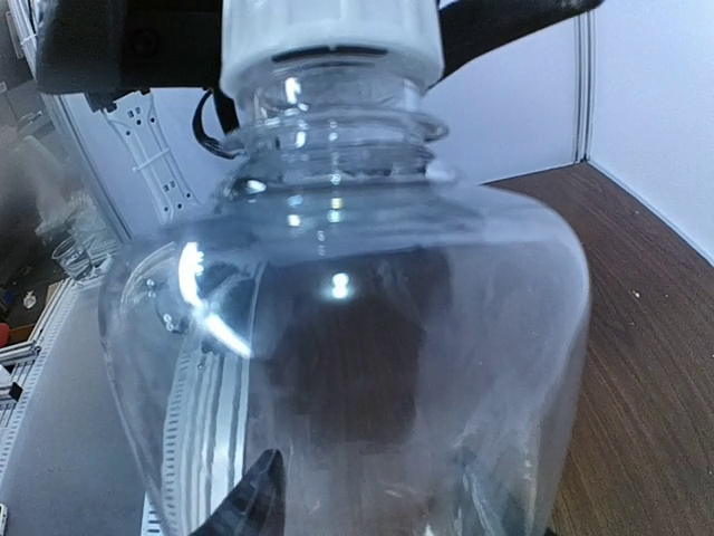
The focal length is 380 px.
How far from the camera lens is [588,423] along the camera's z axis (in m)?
0.31

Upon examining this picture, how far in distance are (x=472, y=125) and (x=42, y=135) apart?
49.01 inches

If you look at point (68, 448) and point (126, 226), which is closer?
point (68, 448)

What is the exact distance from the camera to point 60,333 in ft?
1.94

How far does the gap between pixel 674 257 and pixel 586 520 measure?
16.49 inches

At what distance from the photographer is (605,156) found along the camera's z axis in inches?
26.18

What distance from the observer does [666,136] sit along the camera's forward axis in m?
0.47

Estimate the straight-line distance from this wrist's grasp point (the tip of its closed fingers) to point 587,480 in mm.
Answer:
310

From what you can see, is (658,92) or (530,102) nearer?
(658,92)

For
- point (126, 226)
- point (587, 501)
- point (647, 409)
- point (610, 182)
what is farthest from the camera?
point (126, 226)

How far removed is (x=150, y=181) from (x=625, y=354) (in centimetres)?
60.2

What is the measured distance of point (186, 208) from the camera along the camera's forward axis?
449mm

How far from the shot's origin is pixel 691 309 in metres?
0.37

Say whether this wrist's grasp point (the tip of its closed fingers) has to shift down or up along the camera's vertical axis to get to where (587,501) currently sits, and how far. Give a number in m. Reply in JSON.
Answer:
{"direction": "down", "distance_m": 0.160}

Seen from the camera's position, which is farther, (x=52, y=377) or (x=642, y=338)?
(x=52, y=377)

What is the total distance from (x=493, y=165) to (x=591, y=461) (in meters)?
0.60

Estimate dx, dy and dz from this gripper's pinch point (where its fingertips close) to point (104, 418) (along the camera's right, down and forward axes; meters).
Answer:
(-0.370, 0.162, 0.331)

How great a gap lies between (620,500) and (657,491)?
42 mm

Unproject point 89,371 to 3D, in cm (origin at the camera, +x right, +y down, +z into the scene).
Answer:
(-45.2, 17.4, 49.8)

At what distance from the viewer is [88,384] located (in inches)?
18.74

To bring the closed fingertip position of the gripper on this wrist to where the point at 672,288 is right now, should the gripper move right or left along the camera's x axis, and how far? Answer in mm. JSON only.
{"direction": "right", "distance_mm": 429}

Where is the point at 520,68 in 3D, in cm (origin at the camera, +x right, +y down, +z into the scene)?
(30.3, -37.9, 61.8)

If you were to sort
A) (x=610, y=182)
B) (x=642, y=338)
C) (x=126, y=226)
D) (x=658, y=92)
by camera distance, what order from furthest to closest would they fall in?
(x=126, y=226) > (x=610, y=182) > (x=658, y=92) > (x=642, y=338)

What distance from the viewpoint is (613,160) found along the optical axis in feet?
2.10

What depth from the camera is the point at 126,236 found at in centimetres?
67.4

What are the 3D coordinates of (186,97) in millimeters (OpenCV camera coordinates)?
(-296, -283, 548)

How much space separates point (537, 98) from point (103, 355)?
36.95 inches
